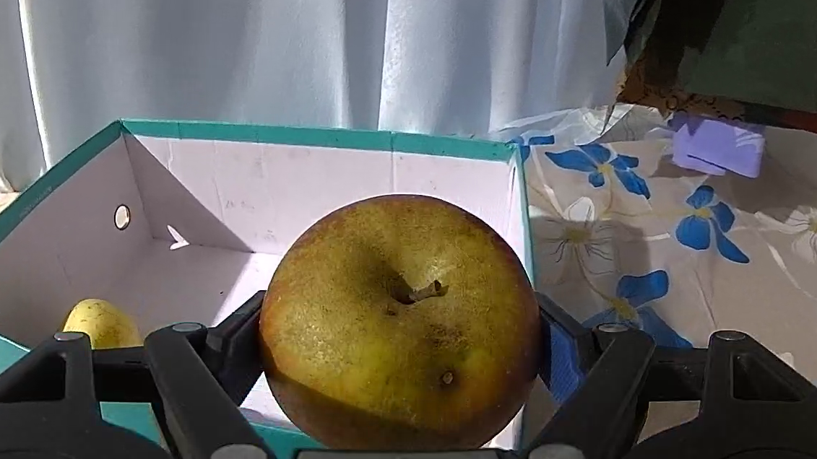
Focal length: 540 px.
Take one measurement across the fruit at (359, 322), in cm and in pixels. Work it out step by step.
True size ≈ 5.8 cm
Edge pixels: (260, 322), (539, 322)
Apparent size = 539 - 260 = 279 px
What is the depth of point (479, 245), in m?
0.11
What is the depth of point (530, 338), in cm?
10.6
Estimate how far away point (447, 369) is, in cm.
9.6
